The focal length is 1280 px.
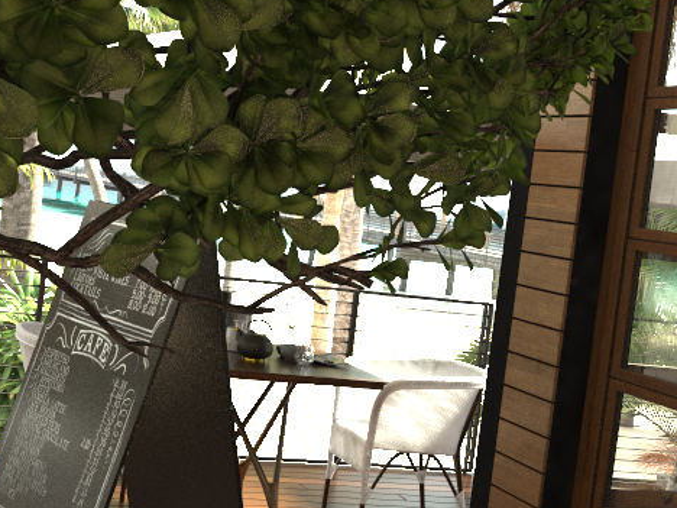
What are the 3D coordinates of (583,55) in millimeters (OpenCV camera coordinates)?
(226, -184, 1219)

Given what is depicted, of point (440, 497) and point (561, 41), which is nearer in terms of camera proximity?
point (561, 41)

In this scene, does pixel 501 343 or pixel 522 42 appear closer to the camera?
pixel 522 42

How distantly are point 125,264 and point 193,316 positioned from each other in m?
3.32

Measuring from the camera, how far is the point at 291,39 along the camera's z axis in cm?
59

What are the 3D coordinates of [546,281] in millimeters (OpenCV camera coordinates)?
(687, 90, 4403)

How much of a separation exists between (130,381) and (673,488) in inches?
64.2

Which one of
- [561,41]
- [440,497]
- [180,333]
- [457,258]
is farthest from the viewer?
[457,258]

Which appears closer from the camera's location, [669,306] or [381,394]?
[669,306]

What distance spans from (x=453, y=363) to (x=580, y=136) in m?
2.19

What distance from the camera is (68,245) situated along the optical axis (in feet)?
3.78

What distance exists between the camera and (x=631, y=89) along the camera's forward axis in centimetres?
427

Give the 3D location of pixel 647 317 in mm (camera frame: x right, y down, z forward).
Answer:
(951, 195, 4130)

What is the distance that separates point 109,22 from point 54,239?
199 ft

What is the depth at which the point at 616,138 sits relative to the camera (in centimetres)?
431

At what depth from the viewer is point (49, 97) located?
47 centimetres

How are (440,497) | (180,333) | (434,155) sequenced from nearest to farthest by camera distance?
(434,155) → (180,333) → (440,497)

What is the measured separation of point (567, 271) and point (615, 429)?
521 mm

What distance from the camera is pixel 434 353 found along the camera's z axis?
3144cm

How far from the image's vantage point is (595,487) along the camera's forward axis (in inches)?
169

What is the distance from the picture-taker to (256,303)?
106 cm

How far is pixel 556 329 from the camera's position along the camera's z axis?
4342 mm

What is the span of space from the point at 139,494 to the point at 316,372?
4.04ft
